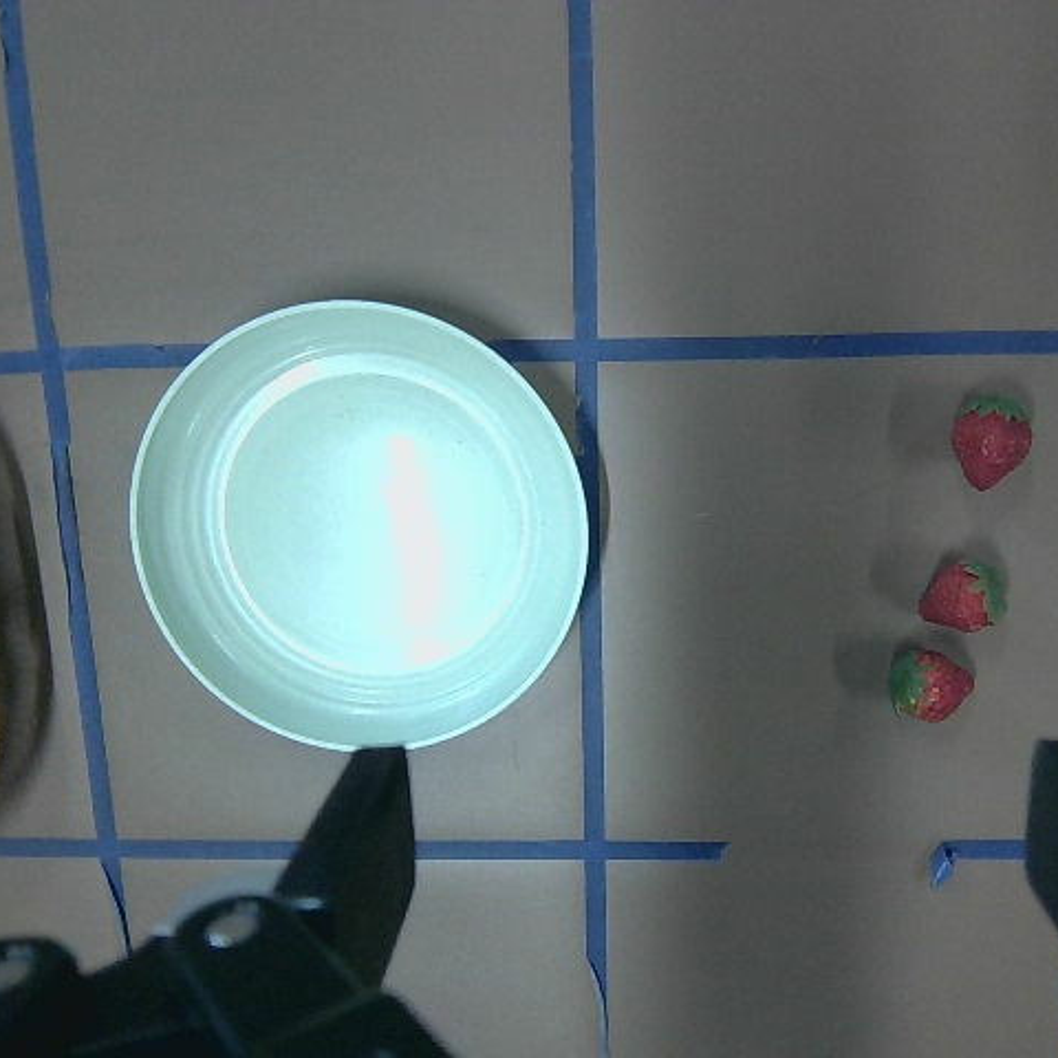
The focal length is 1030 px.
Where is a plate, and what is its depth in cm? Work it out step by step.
Pixel: (358, 512)
Edge pixels: (131, 525), (585, 525)
Apparent size = 585 − 131 = 454 px
True size ≈ 19.7 cm
Depth = focal length × true size ÷ apparent size = 1030 × 19.7 ÷ 454 = 44.7 cm
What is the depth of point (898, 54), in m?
0.420
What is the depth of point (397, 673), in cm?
47.3
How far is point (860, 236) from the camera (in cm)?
43.5
